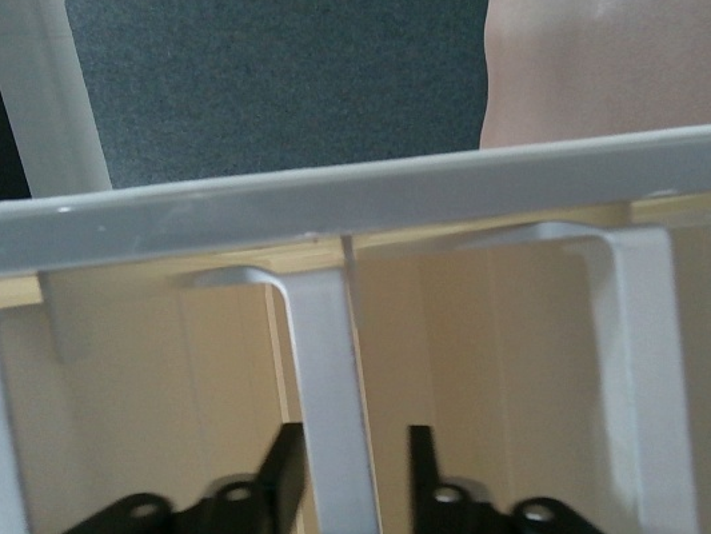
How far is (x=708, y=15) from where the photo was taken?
0.194 m

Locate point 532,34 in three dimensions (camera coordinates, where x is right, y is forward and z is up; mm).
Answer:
(128, 368, 168)

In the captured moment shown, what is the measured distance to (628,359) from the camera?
10.4 centimetres

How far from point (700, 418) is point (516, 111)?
33.3 cm

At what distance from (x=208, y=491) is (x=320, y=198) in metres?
0.076

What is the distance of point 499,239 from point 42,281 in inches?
4.97

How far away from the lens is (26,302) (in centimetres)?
11.0

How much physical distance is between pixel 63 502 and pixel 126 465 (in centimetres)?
2.1

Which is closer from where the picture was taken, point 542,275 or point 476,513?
point 476,513

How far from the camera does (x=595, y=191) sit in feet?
0.309

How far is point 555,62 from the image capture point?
33.4 cm

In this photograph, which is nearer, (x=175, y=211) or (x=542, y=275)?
(x=175, y=211)

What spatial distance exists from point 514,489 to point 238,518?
0.176m

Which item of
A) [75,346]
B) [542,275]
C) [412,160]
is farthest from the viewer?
[542,275]

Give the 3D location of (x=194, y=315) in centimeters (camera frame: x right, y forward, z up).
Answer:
(-6.8, 22.2, -2.1)

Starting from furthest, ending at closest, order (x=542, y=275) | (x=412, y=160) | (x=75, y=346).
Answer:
(x=542, y=275) > (x=75, y=346) > (x=412, y=160)

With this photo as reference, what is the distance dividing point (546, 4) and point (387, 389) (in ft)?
0.951

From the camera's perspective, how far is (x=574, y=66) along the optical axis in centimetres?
30.9

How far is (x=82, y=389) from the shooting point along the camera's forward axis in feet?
0.393

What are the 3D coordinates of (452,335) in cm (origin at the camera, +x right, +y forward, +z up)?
(4.9, 25.8, -3.5)

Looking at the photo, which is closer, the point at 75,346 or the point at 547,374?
the point at 75,346

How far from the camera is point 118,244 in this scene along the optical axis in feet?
0.317

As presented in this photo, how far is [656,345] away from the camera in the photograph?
0.335 feet
